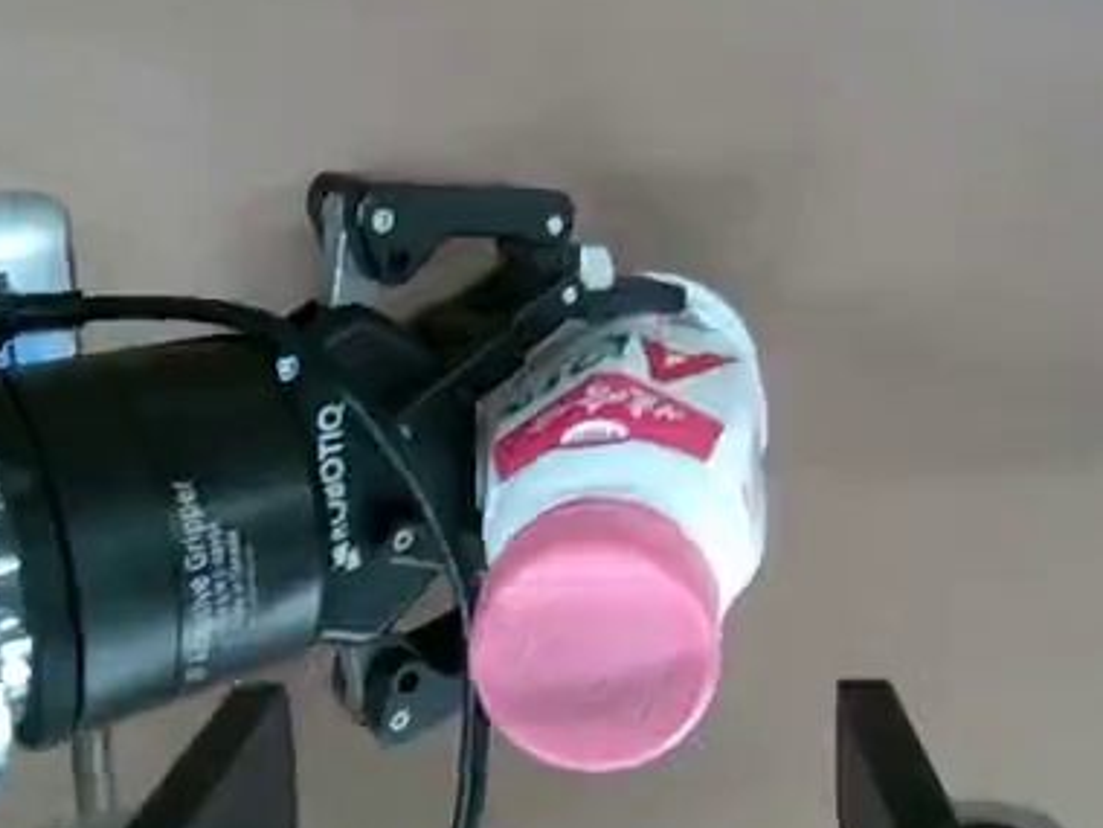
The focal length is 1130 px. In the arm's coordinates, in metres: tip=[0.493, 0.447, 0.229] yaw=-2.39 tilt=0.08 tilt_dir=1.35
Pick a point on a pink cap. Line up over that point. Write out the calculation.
Pink cap: pixel (593, 649)
Going straight down, the gripper lands at: (589, 637)
Offset right in the image: about 0.001 m
Offset up in the image: about -0.002 m
Image right, in the arm's axes = (cos(yaw), sin(yaw)) = (cos(-2.39), sin(-2.39)) = (-0.731, -0.683)
Image up, in the arm's axes = (-sin(yaw), cos(yaw)) = (0.683, -0.731)
Move = offset right * image right + offset up * image up = 0.001 * (-0.731, -0.683) + (-0.002) * (0.683, -0.731) = (-0.002, 0.001) m
Target = tip + move = (0.493, 0.447) + (-0.002, 0.001) = (0.491, 0.448) m
Length of the move = sqrt((-0.002)^2 + 0.001^2) = 0.002 m
Already lined up (within 0.02 m)? 0.002 < 0.02, so yes
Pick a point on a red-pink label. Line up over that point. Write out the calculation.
Red-pink label: pixel (608, 408)
Going straight down, the gripper lands at: (589, 637)
Offset right in the image: about -0.001 m
Offset up in the image: about 0.023 m
Image right, in the arm's axes = (cos(yaw), sin(yaw)) = (cos(-2.39), sin(-2.39)) = (-0.731, -0.683)
Image up, in the arm's axes = (-sin(yaw), cos(yaw)) = (0.683, -0.731)
Move = offset right * image right + offset up * image up = -0.001 * (-0.731, -0.683) + 0.023 * (0.683, -0.731) = (0.016, -0.016) m
Target = tip + move = (0.493, 0.447) + (0.016, -0.016) = (0.509, 0.431) m
Length of the move = sqrt(0.016^2 + (-0.016)^2) = 0.023 m
Already lined up (within 0.02 m)? 0.023 >= 0.02, so no
